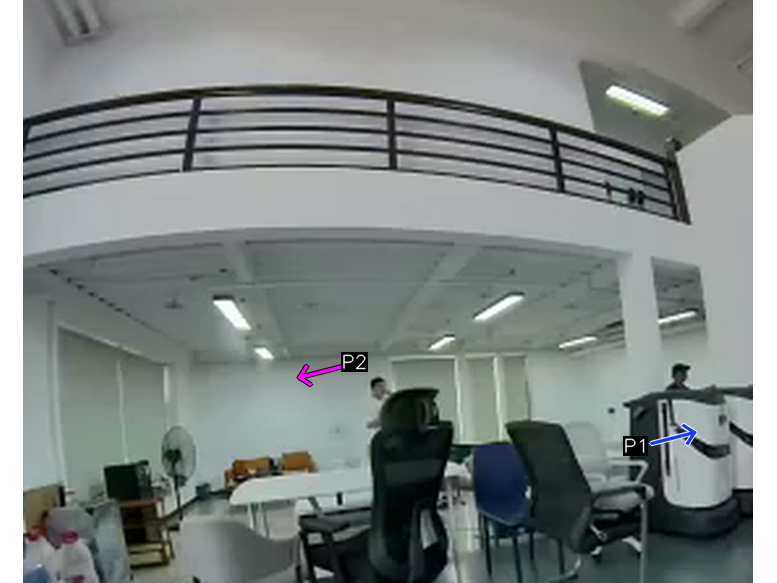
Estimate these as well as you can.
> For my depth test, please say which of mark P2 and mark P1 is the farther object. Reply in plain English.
Mark P2 sits farther back.
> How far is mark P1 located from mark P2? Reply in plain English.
5.76 m or so.
